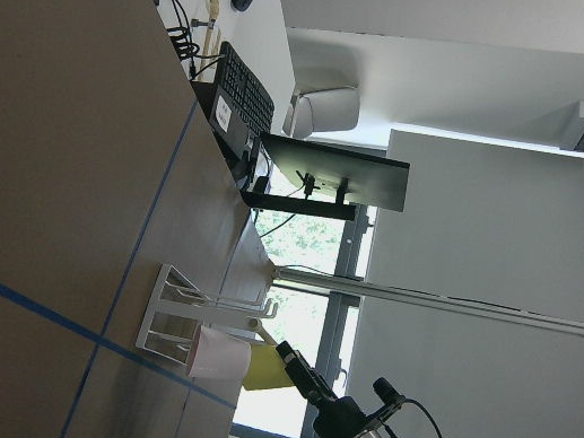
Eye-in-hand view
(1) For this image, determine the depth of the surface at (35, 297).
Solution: 54.5 centimetres.
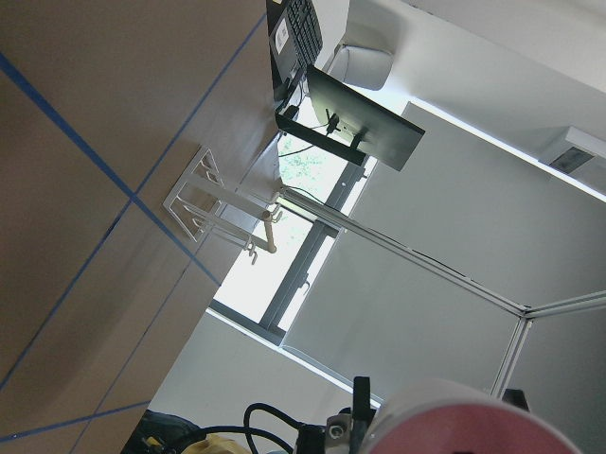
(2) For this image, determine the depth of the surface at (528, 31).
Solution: 212.0 centimetres.
